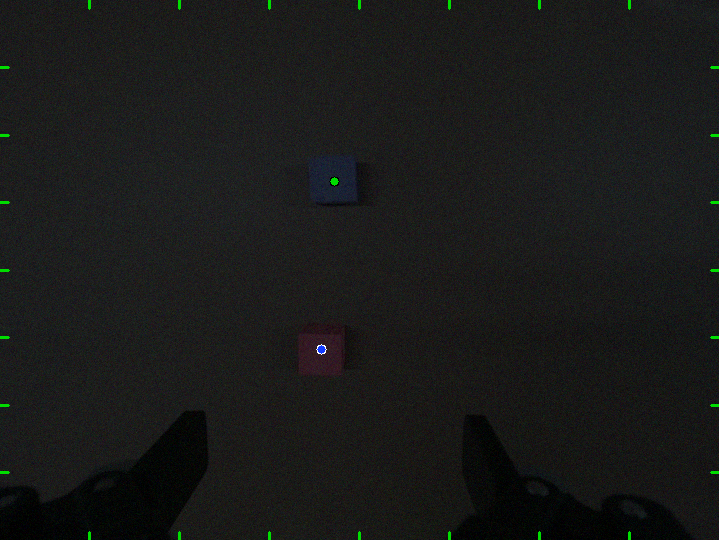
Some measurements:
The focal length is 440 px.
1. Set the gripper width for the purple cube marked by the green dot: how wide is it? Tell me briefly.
Best guess: 6.4 centimetres.
